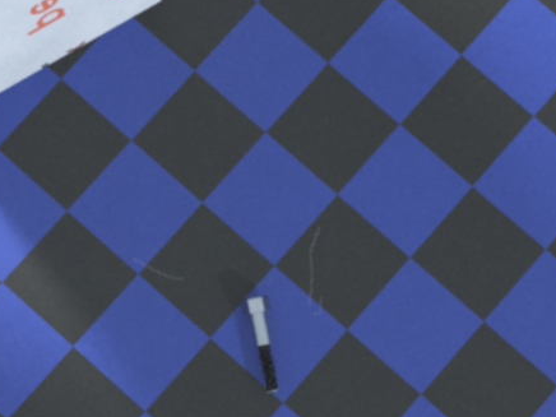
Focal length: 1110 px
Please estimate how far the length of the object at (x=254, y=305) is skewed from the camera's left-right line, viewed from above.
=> 78 deg
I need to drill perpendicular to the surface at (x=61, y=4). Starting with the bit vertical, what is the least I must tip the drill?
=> 90 deg
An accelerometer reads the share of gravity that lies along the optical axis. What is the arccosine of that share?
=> 9 deg
